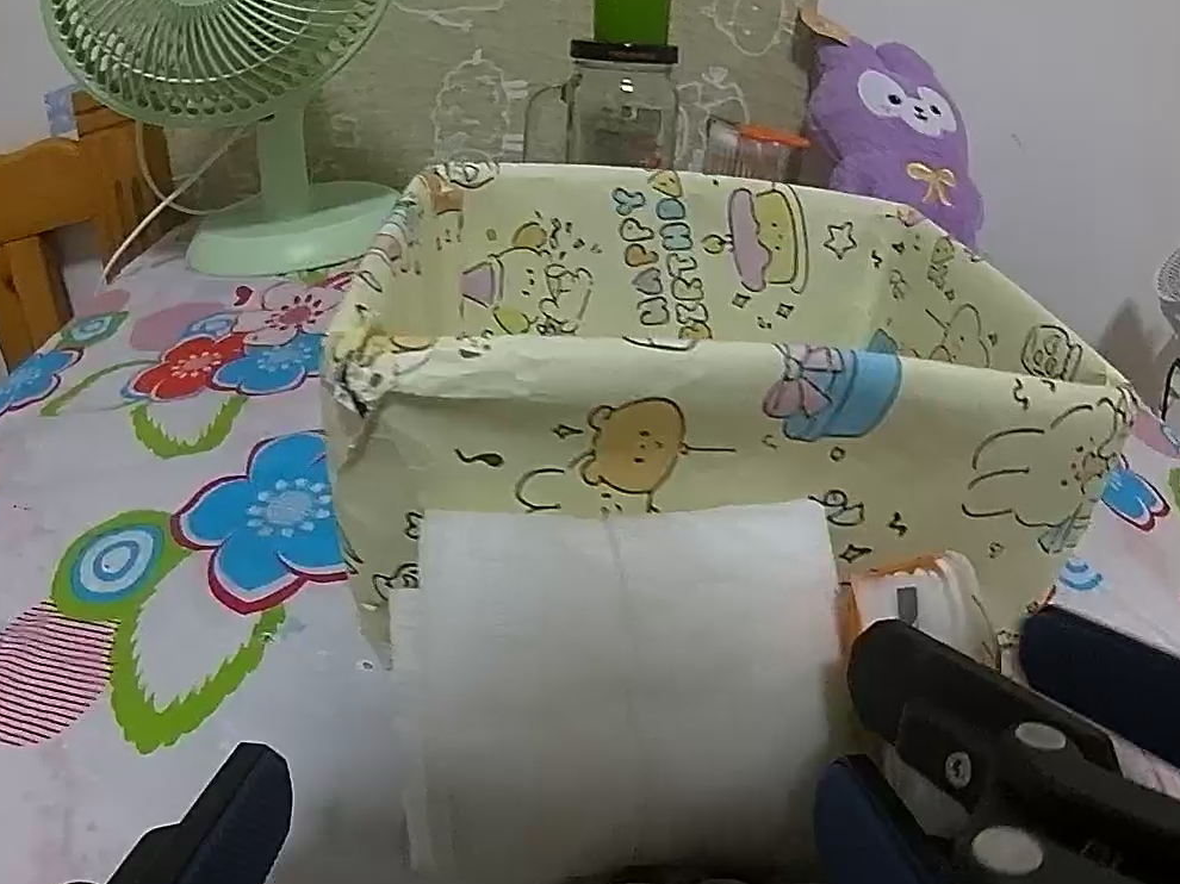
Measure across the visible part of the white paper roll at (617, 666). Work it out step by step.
Actual size ≈ 6.3 cm
Opposite edges: (605, 520), (634, 863)
Size in pixels = √((634 - 605)² + (863 - 520)²) = 344 px
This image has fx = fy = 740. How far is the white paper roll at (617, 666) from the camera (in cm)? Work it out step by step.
Depth = focal length · actual size / size in pixels = 740 · 6.3 / 344 = 13.6 cm
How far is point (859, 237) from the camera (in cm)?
25.2
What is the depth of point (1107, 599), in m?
0.220
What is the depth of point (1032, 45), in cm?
45.9
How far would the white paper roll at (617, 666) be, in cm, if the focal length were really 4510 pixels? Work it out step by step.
Depth = focal length · actual size / size in pixels = 4510 · 6.3 / 344 = 82.6 cm
